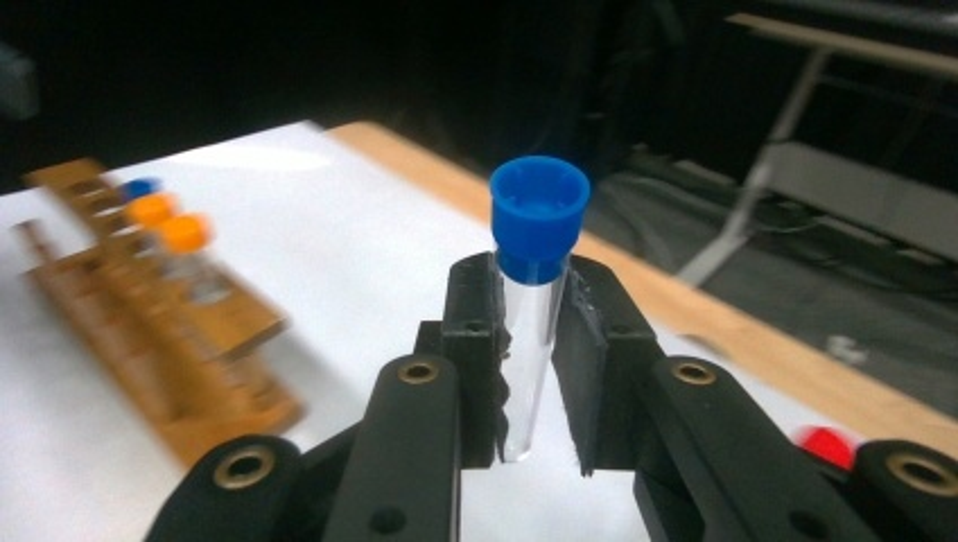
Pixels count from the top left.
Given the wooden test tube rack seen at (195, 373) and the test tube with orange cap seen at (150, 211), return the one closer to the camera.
The test tube with orange cap
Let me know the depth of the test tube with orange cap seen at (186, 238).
Roughly 237 mm
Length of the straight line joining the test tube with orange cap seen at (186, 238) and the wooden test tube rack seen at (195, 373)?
Roughly 110 mm
